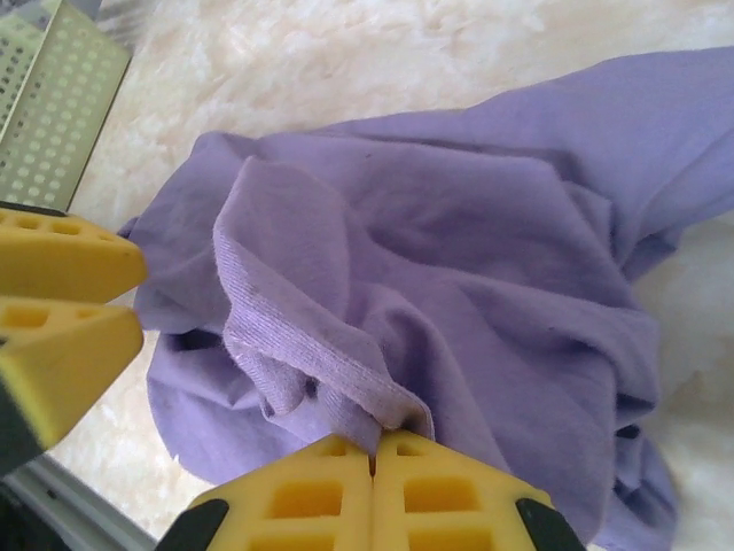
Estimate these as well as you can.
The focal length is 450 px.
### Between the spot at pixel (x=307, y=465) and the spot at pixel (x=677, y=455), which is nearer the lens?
The spot at pixel (x=307, y=465).

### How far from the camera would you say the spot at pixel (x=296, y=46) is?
0.368 m.

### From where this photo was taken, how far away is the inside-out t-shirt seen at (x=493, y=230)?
0.183 m.

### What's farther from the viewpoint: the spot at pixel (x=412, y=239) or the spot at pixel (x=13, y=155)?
The spot at pixel (x=13, y=155).

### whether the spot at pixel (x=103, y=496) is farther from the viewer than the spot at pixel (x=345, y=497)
Yes.

